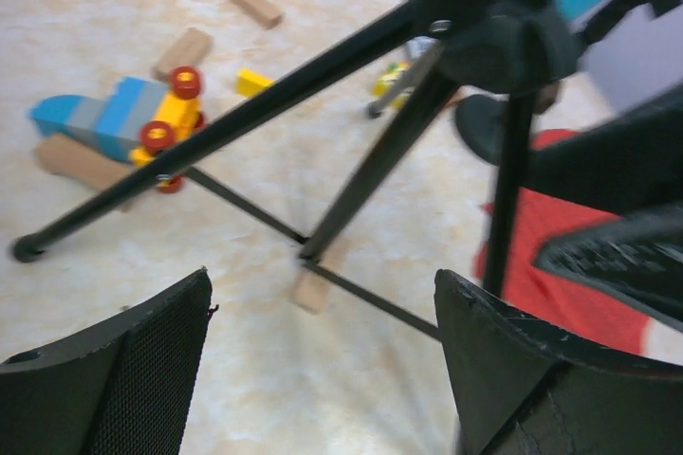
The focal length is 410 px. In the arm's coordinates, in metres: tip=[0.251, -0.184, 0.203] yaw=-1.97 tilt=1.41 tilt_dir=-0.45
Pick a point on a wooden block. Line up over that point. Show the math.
Wooden block: at (72, 160)
Where the gripper would land: (242, 376)
Offset right in the picture: about -0.150 m
Offset up in the picture: about 0.142 m
Picture right, in the arm's axes = (cos(yaw), sin(yaw)) = (cos(-1.97), sin(-1.97)) = (-0.389, -0.921)
Picture up, in the arm's axes = (-sin(yaw), cos(yaw)) = (0.921, -0.389)
Move = offset right * picture right + offset up * picture up = -0.150 * (-0.389, -0.921) + 0.142 * (0.921, -0.389) = (0.189, 0.083) m
Goal = tip + move = (0.251, -0.184) + (0.189, 0.083) = (0.440, -0.101) m
Distance to move = sqrt(0.189^2 + 0.083^2) = 0.206 m
Lined up before the move (within 0.02 m)? 0.206 >= 0.02, so no
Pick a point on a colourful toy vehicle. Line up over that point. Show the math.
Colourful toy vehicle: at (131, 125)
Where the gripper would land: (242, 376)
Offset right in the picture: about -0.113 m
Offset up in the picture: about 0.170 m
Picture right, in the arm's axes = (cos(yaw), sin(yaw)) = (cos(-1.97), sin(-1.97)) = (-0.389, -0.921)
Picture up, in the arm's axes = (-sin(yaw), cos(yaw)) = (0.921, -0.389)
Move = offset right * picture right + offset up * picture up = -0.113 * (-0.389, -0.921) + 0.170 * (0.921, -0.389) = (0.201, 0.038) m
Goal = tip + move = (0.251, -0.184) + (0.201, 0.038) = (0.452, -0.146) m
Distance to move = sqrt(0.201^2 + 0.038^2) = 0.205 m
Lined up before the move (within 0.02 m)? 0.205 >= 0.02, so no
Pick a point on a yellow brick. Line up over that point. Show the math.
Yellow brick: at (250, 82)
Where the gripper would land: (242, 376)
Offset right in the picture: about -0.026 m
Offset up in the picture: about 0.272 m
Picture right, in the arm's axes = (cos(yaw), sin(yaw)) = (cos(-1.97), sin(-1.97)) = (-0.389, -0.921)
Picture up, in the arm's axes = (-sin(yaw), cos(yaw)) = (0.921, -0.389)
Move = offset right * picture right + offset up * picture up = -0.026 * (-0.389, -0.921) + 0.272 * (0.921, -0.389) = (0.261, -0.082) m
Goal = tip + move = (0.251, -0.184) + (0.261, -0.082) = (0.512, -0.266) m
Distance to move = sqrt(0.261^2 + (-0.082)^2) = 0.274 m
Lined up before the move (within 0.02 m)? 0.274 >= 0.02, so no
